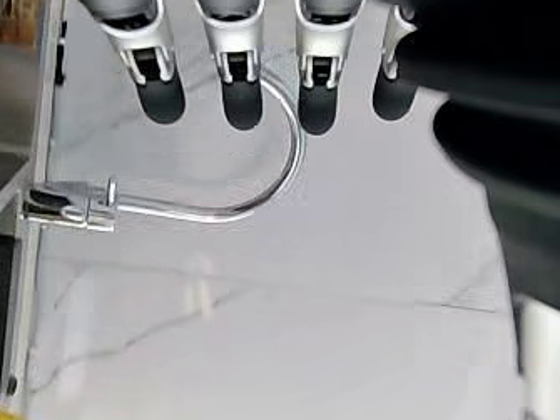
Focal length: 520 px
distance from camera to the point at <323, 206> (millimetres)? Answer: The camera is 811 mm from the point at <323, 206>.
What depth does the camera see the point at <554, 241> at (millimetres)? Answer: Around 68 mm.
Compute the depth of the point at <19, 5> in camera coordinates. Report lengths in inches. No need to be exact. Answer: The camera is 22 in from the point at <19, 5>.
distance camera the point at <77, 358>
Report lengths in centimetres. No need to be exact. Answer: About 83 cm.
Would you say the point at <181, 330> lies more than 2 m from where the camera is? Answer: no
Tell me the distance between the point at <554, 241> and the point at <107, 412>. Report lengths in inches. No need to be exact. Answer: Around 37 in, point to point.
